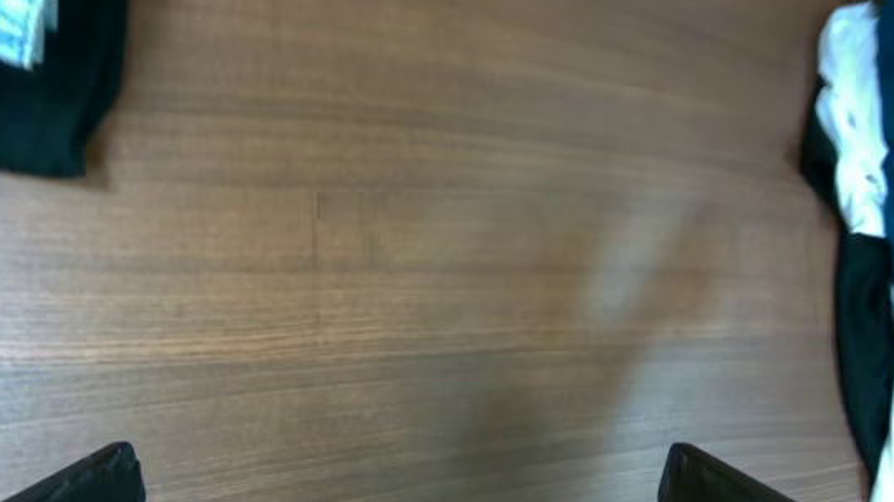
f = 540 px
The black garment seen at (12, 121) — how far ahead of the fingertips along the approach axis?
Approx. 18.8 cm.
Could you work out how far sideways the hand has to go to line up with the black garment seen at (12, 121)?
Left by 18.6 cm.
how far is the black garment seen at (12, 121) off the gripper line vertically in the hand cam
Up by 2.9 cm.
